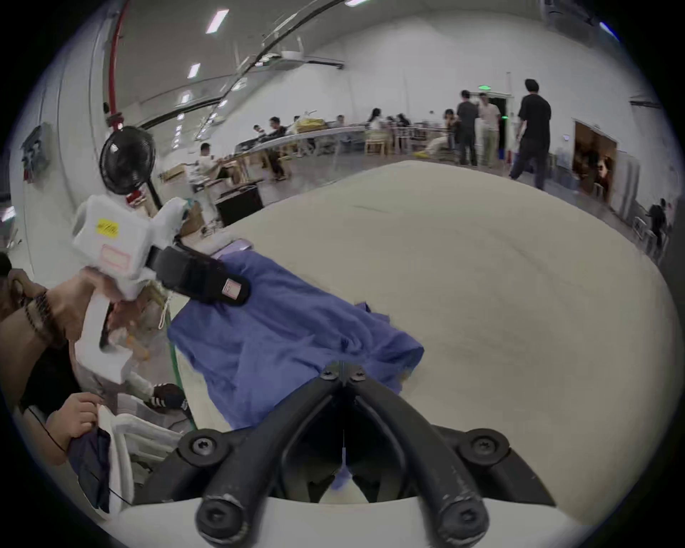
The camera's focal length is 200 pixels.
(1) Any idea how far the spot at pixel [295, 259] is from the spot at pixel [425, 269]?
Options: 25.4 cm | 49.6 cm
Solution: 25.4 cm
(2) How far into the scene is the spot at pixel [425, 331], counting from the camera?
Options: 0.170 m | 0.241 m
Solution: 0.241 m
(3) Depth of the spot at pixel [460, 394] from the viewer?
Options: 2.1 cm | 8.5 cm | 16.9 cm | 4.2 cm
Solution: 16.9 cm
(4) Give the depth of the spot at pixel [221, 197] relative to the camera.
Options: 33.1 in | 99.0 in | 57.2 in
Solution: 57.2 in
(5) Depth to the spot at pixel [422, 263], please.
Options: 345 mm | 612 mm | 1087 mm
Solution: 345 mm
